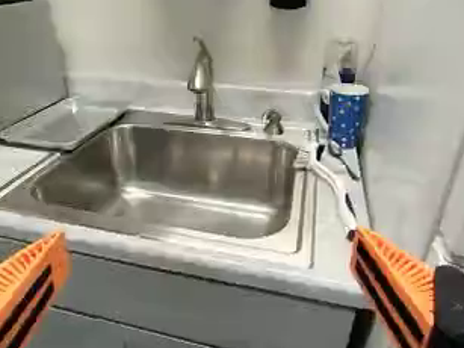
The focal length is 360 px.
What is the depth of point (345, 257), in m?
0.533
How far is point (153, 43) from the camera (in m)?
1.012
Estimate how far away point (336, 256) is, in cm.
53.5
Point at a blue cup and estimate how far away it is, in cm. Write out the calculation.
Location: (346, 96)
Endpoints: (346, 147), (349, 84)
Size in the image = sqrt((349 - 346)^2 + (147 - 84)^2) = 63 px
True size: about 14.3 cm
Depth = focal length * true size / size in the image = 360 * 14.3 / 63 = 81.7 cm
